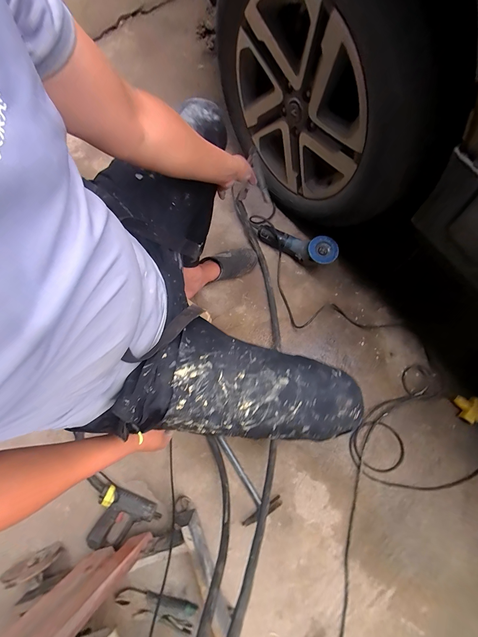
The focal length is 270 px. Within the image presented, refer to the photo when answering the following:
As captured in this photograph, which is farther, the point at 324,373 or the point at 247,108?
the point at 247,108

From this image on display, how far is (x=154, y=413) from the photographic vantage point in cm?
42.0

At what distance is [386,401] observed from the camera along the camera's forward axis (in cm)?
85.3

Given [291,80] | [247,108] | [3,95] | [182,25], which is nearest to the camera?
[3,95]

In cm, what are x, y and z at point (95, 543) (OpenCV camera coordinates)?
(-40.5, 63.6, 76.5)

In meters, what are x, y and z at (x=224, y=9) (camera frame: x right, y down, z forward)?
(-0.033, -0.727, 0.635)

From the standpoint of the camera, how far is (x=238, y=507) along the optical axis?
2.681ft

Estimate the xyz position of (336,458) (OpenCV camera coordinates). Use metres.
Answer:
(0.298, 0.428, 0.828)

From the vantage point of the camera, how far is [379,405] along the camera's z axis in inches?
33.54

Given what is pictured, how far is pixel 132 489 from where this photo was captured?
81.8 centimetres

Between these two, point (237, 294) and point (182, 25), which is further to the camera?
point (182, 25)

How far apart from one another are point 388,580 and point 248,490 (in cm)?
46.4

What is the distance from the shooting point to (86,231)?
10.82 inches

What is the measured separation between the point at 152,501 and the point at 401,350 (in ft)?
2.969

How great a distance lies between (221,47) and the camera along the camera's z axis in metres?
0.712

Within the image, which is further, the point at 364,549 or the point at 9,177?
the point at 364,549

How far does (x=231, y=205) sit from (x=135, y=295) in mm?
725

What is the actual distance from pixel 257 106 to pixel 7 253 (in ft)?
2.588

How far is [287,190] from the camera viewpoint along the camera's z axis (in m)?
0.850

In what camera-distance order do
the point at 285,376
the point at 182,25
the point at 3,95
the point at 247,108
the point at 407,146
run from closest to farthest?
the point at 3,95 < the point at 285,376 < the point at 407,146 < the point at 247,108 < the point at 182,25

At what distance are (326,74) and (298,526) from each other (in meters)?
1.125

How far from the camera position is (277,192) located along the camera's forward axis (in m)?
0.887

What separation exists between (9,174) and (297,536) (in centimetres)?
102.1
